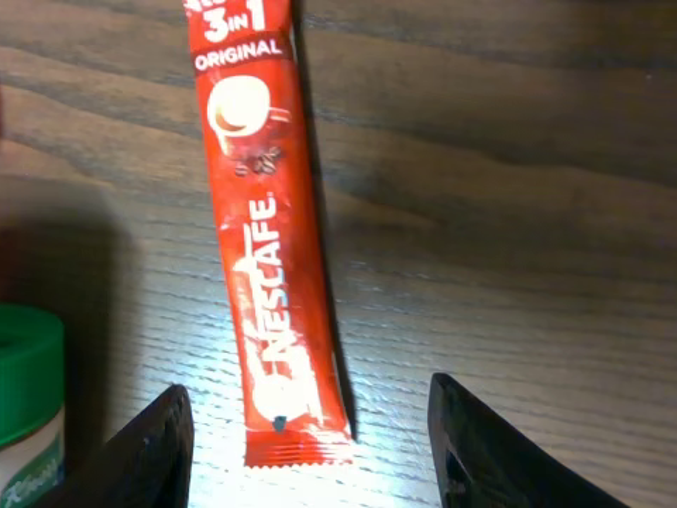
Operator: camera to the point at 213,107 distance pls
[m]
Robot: 0.124
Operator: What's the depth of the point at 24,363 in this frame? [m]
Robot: 0.111
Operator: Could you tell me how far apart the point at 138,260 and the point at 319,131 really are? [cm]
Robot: 7.1
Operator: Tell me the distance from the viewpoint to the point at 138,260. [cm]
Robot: 14.3
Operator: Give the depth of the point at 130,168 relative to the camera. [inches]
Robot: 5.5
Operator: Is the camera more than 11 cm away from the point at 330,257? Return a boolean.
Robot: true
